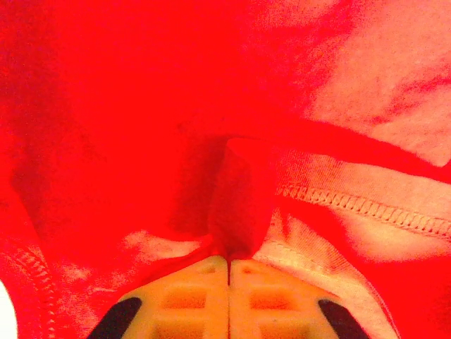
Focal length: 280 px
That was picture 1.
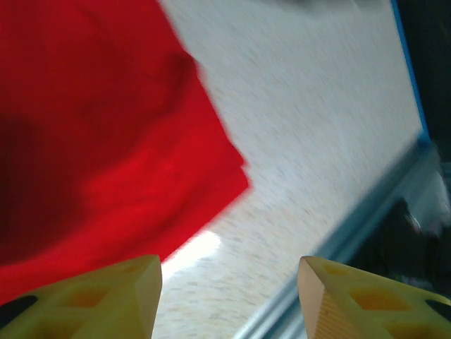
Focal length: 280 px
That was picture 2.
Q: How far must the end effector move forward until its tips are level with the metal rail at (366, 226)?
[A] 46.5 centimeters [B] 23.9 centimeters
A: [B] 23.9 centimeters
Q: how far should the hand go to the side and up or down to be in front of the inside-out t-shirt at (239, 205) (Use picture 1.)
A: Right by 0.4 centimeters / up by 1.8 centimeters.
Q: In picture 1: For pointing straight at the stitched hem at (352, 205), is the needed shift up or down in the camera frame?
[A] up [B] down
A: [A] up
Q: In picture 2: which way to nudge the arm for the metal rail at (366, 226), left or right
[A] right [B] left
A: [A] right
